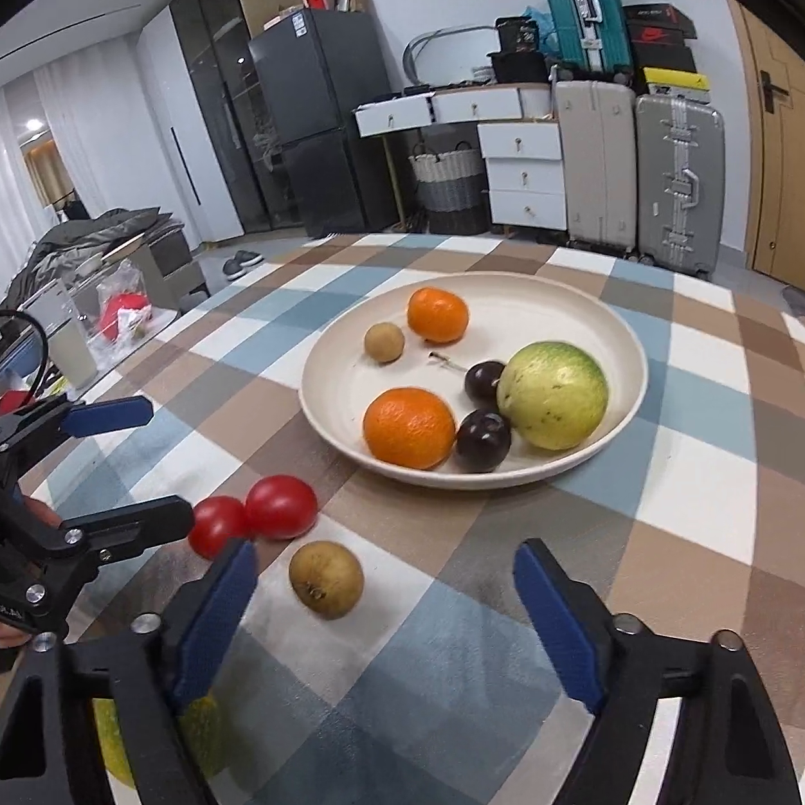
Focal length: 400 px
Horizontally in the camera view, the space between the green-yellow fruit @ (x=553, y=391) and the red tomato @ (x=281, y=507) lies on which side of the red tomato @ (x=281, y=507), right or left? Right.
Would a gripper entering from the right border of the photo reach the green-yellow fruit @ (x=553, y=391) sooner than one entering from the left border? Yes.
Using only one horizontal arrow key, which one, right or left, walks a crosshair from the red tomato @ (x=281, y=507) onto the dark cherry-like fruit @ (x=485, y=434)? Right.
